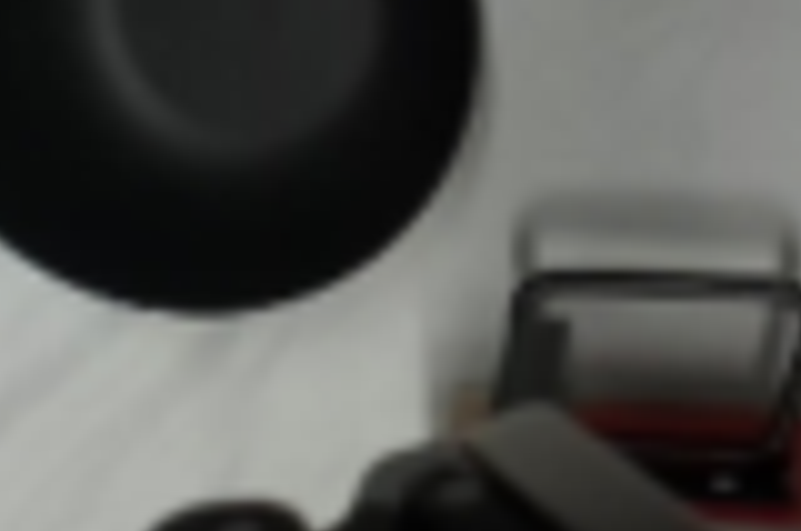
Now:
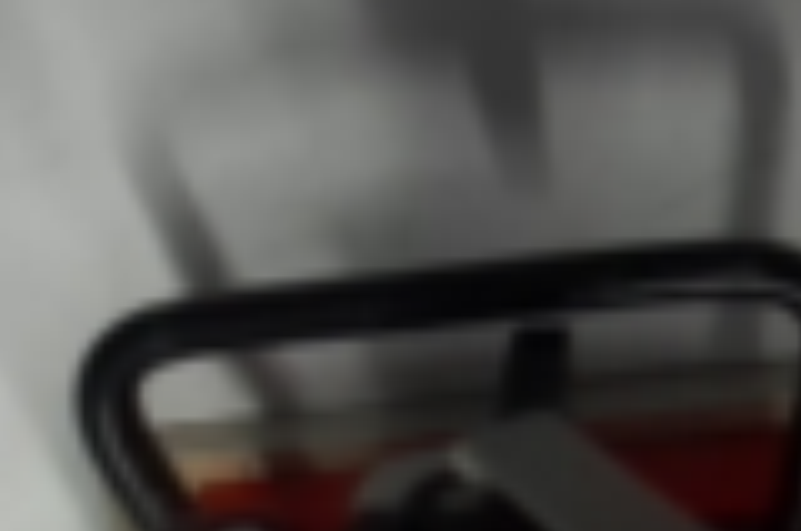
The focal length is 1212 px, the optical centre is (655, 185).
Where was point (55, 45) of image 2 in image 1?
[503, 187]
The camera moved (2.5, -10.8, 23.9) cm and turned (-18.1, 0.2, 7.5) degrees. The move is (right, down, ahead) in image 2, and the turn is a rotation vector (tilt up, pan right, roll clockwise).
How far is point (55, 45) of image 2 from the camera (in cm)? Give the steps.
In image 1: (503, 187)
Lens distortion: small
Corrected for the turn = (503, 187) rotated by (18.1, -0.2, -7.5) degrees = (467, -186)
Disparity in x = 467 - 55 = 412 px
Pixels from centre = 467 - 655 = -188 px
Depth = (focal length · move right - pixels from centre · move ahead) / disparity = (1212 · 2.5 - (-188) · 23.9) / 412 = (3030 - (-4493.2)) / 412 = 7523.2 / 412 = 18.3 cm
